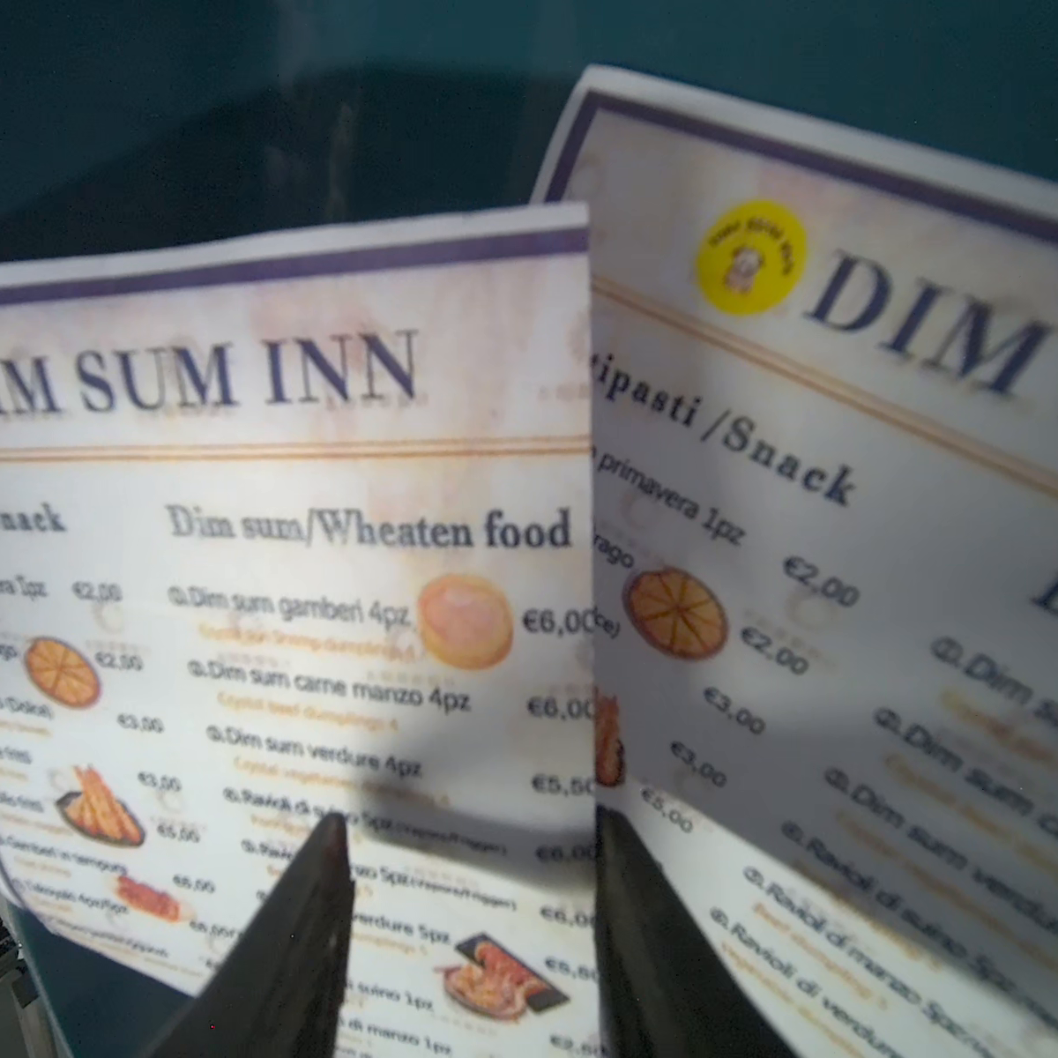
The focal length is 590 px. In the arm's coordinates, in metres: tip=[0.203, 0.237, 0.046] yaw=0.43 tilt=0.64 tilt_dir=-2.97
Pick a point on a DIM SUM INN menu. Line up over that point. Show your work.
DIM SUM INN menu: at (200, 494)
Where the gripper would land: (470, 852)
Offset right in the image ≈ -0.029 m
Offset up in the image ≈ 0.055 m
Image right, in the arm's axes = (cos(yaw), sin(yaw)) = (cos(0.43), sin(0.43)) = (0.909, 0.417)
Image up, in the arm's axes = (-sin(yaw), cos(yaw)) = (-0.417, 0.909)
Move = offset right · image right + offset up · image up = -0.029 · (0.909, 0.417) + 0.055 · (-0.417, 0.909) = (-0.049, 0.038) m
Goal = tip + move = (0.203, 0.237) + (-0.049, 0.038) = (0.154, 0.275) m
Distance to move = √((-0.049)² + 0.038²) = 0.062 m
Lined up before the move (within 0.02 m)? 0.062 ≥ 0.02, so no
